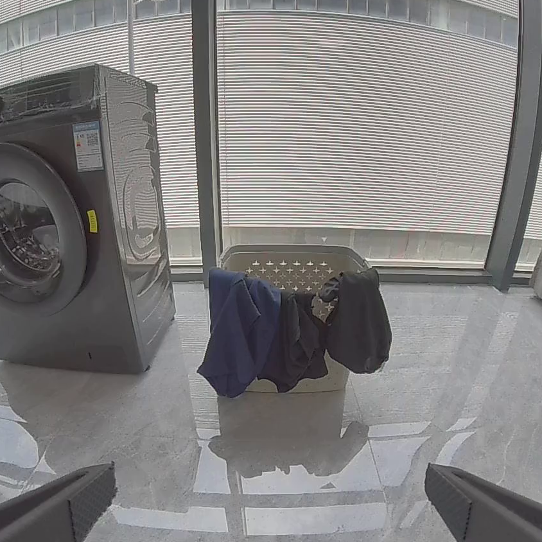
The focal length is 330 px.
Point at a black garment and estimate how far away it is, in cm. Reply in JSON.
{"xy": [297, 357], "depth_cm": 75.7}
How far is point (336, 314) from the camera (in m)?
0.737
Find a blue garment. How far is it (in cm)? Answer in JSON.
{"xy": [245, 305], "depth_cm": 72.1}
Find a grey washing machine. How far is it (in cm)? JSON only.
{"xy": [44, 168], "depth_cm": 65.4}
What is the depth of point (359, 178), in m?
1.445
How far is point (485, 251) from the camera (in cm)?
159.9
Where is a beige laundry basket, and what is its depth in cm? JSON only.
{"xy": [292, 268], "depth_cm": 98.7}
